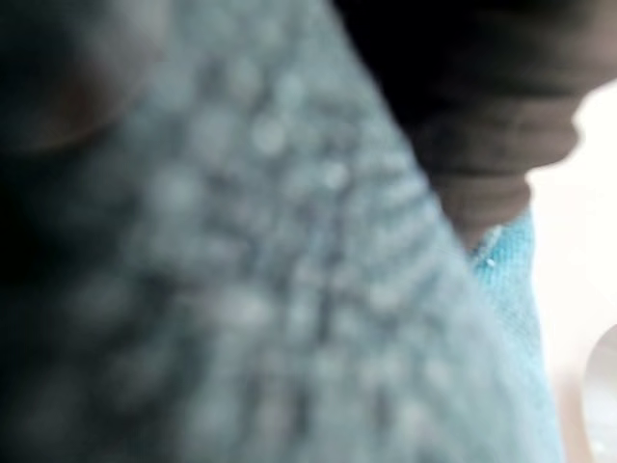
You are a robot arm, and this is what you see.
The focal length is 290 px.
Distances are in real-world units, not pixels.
1. How far apart, point to point, are point (355,248) and point (253,213)? A rough figure will do.
1 inch.
2. distance camera point (355,248)
[A] 3 inches
[B] 12 inches
[C] 22 inches
[D] 6 inches
A
3. So how far away from us is point (214,175) in this picture?
[A] 3 inches
[B] 6 inches
A
